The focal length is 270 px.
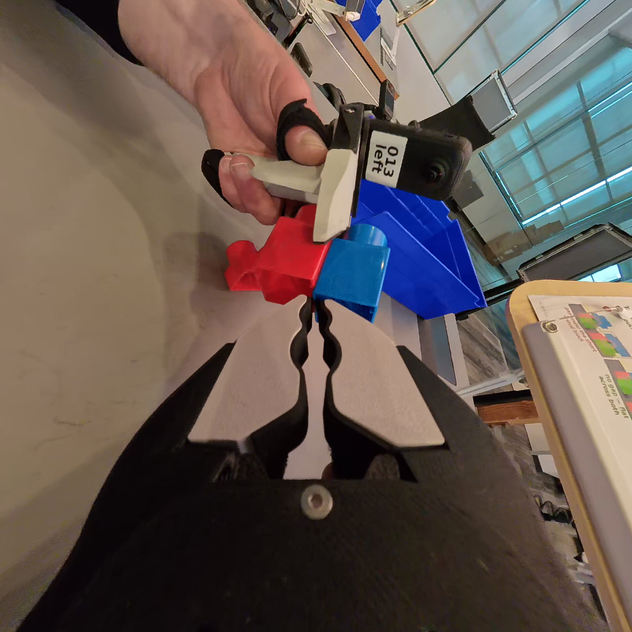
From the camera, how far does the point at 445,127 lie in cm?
118.2

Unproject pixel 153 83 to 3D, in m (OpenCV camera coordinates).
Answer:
(-0.164, -0.234, 0.268)

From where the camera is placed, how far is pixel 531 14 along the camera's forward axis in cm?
342.4

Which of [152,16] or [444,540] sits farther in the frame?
[152,16]

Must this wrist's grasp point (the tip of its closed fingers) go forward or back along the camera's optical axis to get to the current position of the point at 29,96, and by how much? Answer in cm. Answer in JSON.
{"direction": "forward", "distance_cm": 4.1}

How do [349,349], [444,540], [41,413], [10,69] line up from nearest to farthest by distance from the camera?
[444,540] < [349,349] < [41,413] < [10,69]

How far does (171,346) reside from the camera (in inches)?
7.44

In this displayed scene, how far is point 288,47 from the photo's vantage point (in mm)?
803

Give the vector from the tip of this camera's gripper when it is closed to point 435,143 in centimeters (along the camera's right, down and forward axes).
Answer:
(8.9, -12.2, 5.5)

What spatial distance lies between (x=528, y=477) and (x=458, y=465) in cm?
381.9

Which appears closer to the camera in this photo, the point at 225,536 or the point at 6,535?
the point at 225,536

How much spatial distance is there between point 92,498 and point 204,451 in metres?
0.131

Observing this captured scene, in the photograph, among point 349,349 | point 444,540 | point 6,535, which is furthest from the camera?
point 6,535

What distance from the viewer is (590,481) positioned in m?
0.174

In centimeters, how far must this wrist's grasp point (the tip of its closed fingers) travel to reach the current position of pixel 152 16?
23.5

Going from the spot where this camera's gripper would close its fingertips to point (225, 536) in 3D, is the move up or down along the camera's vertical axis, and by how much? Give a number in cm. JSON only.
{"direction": "down", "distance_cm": 4.5}

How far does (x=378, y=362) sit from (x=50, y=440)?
16.9 cm

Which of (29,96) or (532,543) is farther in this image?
(29,96)

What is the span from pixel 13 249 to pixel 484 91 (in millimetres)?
2034

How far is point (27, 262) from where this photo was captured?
15.3 centimetres

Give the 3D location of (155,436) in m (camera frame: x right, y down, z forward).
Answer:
(-0.040, 0.030, 0.065)

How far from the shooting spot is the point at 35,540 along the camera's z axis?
0.393 feet

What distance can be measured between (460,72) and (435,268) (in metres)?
5.411

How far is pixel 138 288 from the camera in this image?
18.8 cm

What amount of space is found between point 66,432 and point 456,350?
600mm

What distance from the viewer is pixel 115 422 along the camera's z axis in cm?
15.3

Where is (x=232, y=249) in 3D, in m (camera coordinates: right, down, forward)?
(-0.073, -0.058, 0.232)
